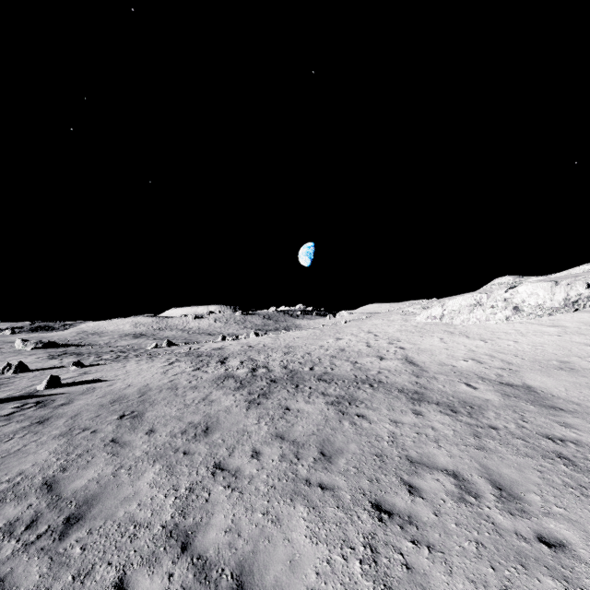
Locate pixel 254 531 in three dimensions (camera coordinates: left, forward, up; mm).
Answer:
(770, 5664, -4540)

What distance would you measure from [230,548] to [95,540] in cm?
262

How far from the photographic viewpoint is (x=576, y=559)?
192 inches

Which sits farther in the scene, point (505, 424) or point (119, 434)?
point (119, 434)

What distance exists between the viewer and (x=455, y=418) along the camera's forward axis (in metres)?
9.77

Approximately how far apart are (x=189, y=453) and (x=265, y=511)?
3.35 meters

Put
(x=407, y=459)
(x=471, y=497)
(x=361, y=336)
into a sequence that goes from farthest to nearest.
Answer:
(x=361, y=336), (x=407, y=459), (x=471, y=497)

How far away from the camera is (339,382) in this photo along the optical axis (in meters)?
14.6

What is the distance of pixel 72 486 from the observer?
23.3 ft

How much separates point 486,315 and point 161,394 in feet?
73.7

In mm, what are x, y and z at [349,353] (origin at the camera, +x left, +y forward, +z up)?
(-3963, 21312, -4229)

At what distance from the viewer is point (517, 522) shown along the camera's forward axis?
5660mm

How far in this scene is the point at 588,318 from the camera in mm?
18062

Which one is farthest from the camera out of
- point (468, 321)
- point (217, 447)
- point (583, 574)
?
point (468, 321)

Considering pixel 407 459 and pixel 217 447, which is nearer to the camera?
pixel 407 459

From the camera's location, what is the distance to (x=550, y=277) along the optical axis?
102 feet

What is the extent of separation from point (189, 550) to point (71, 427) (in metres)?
8.06

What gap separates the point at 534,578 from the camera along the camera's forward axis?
15.1ft

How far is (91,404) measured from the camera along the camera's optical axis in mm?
13102

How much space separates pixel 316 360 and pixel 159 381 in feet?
32.3

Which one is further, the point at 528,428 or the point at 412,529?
the point at 528,428

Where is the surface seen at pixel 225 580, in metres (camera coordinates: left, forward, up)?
(1.12, 4.75, -4.59)

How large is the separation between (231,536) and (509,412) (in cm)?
944
